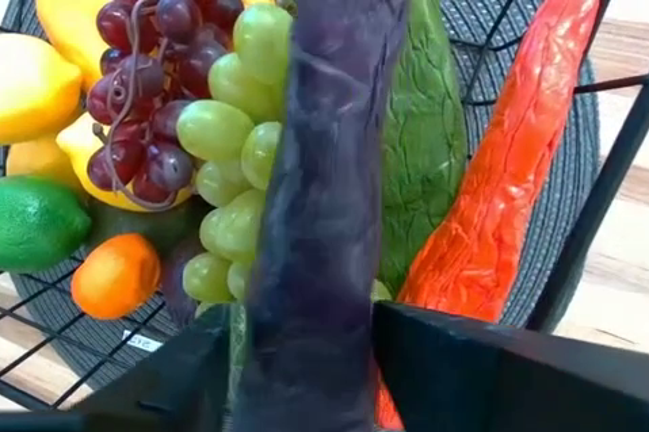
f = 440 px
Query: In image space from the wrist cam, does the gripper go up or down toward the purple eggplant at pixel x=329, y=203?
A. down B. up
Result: B. up
